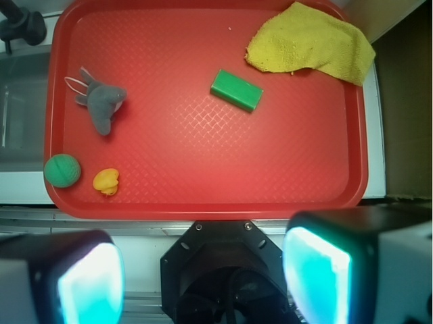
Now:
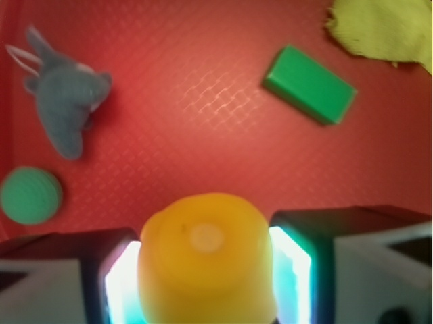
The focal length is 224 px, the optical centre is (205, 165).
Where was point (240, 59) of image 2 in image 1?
[197, 79]
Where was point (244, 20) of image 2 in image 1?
[198, 59]
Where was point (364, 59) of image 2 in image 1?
[271, 73]
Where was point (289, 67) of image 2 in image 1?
[222, 81]
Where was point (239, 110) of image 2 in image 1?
[198, 107]
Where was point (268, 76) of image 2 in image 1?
[211, 86]
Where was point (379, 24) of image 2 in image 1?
[278, 51]
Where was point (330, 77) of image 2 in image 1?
[247, 84]
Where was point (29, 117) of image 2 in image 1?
[76, 118]
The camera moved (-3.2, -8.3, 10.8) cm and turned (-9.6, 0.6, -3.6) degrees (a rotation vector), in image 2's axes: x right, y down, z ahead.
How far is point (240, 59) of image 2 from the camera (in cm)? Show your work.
In image 1: (197, 79)
Lens distortion: small
With the camera's turn undone = (197, 79) rotated by (9.6, -0.6, 3.6) degrees = (201, 32)
Parallax in x = 201 - 240 = -39 px
Pixels from centre = 201 - 205 = -4 px
Depth = (focal length * move right - pixels from centre * move ahead) / parallax = (224 * (-3.2) - (-4) * 10.8) / (-39) = (-716.8 - (-43.2)) / (-39) = -673.6 / (-39) = 17.3 cm
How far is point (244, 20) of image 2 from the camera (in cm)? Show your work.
In image 1: (198, 59)
Lens distortion: too large to triangulate
Estimated depth ≈ 16.2 cm
